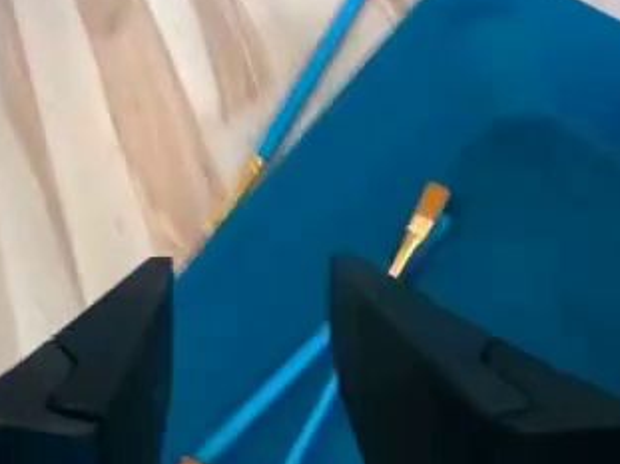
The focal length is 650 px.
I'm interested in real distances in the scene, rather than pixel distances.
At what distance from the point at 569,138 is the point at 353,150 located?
0.07 meters

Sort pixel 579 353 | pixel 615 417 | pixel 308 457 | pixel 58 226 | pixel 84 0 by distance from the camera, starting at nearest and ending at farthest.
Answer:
pixel 615 417 < pixel 579 353 < pixel 308 457 < pixel 58 226 < pixel 84 0

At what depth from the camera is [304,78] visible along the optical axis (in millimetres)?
267

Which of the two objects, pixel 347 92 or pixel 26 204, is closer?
pixel 347 92

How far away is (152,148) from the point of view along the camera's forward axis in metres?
0.30

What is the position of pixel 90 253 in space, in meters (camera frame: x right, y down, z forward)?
(-0.105, 0.011, 0.302)

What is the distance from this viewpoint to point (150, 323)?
0.08m

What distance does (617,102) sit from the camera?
0.695ft

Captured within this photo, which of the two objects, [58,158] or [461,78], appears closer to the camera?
[461,78]

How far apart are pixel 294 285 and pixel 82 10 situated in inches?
8.48

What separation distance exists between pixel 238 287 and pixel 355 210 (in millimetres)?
54

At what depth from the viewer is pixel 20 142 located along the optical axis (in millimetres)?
344

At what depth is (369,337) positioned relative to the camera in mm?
89

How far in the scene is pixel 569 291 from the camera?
21.3 cm

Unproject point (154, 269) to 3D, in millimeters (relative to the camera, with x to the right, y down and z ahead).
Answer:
(-24, 6, 96)

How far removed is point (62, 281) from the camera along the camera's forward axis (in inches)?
12.01

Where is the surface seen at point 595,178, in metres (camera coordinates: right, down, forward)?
(0.087, -0.017, 0.217)

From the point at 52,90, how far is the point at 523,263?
25.8cm

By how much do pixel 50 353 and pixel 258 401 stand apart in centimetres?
18.4

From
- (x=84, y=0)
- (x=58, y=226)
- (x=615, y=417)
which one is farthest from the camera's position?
(x=84, y=0)

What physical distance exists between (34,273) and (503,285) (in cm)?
22.0

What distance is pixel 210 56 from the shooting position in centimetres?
29.8
